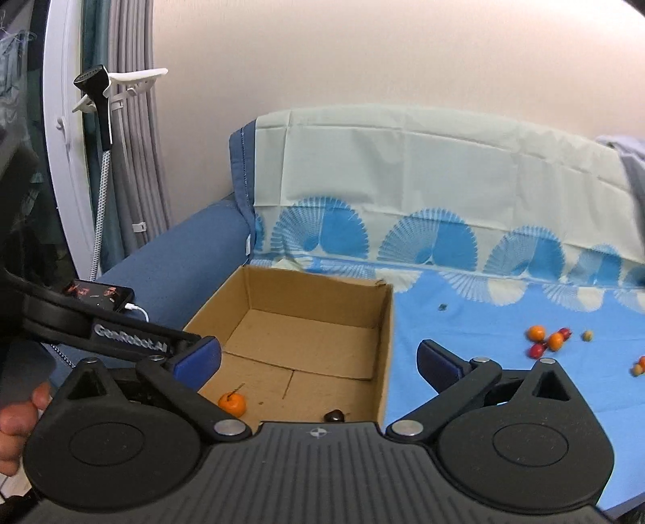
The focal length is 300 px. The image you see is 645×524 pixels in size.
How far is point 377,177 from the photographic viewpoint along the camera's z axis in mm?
741

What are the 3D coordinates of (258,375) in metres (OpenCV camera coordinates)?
(-0.100, 0.173, 0.463)

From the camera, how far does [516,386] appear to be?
7.6 cm

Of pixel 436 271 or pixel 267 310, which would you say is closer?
pixel 267 310

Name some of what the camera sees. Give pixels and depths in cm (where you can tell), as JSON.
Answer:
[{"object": "dark fruit", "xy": [334, 415], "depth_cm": 37.4}, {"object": "steamer stand", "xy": [105, 105], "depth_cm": 60.0}, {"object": "stalk", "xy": [236, 389]}]

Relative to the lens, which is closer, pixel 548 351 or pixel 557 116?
pixel 548 351

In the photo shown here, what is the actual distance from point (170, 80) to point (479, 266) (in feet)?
4.10

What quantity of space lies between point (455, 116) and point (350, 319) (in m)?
0.59

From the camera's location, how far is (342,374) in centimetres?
46.8

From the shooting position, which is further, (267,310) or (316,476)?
(267,310)

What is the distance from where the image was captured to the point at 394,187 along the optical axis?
2.427 ft

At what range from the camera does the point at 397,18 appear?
2.134 ft

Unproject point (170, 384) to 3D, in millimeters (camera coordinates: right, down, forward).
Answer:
(-42, 32, 72)

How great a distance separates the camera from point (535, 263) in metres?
0.70

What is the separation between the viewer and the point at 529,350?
494mm

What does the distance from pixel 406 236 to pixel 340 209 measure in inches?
7.38

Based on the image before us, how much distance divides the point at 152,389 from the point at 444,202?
2.558ft

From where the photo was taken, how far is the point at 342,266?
0.80 metres
